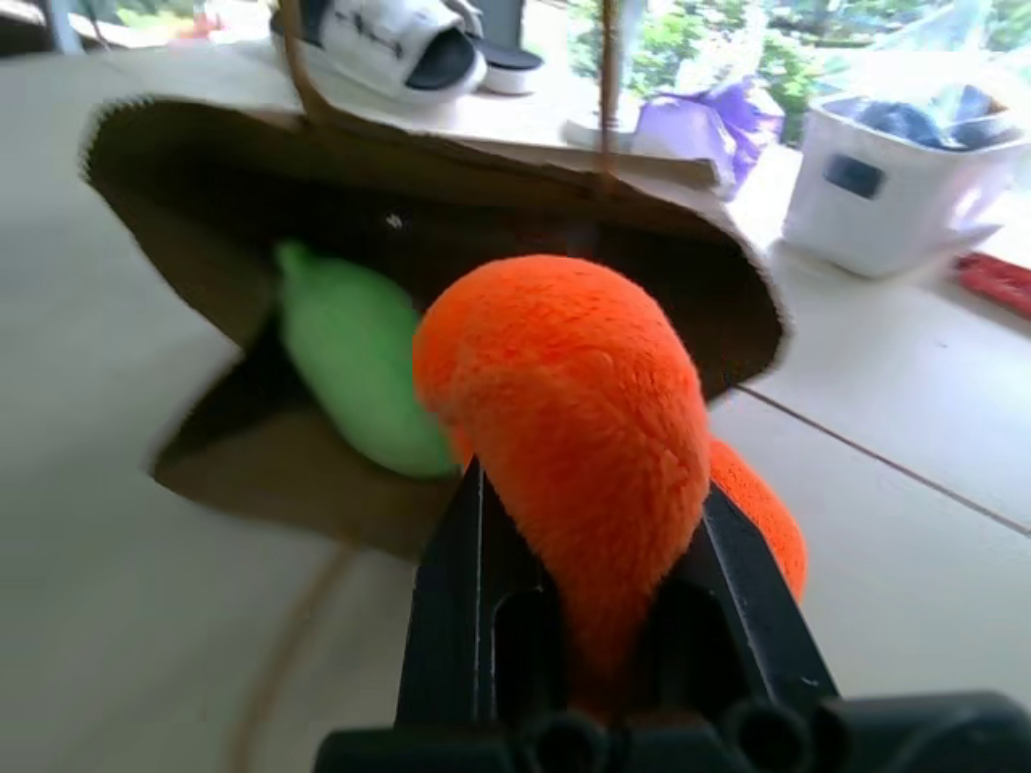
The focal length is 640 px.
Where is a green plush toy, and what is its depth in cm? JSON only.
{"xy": [348, 321], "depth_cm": 21.4}
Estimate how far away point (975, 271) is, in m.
0.395
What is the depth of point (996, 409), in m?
0.325
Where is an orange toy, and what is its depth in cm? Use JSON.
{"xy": [556, 374], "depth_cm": 6.2}
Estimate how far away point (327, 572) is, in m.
0.208
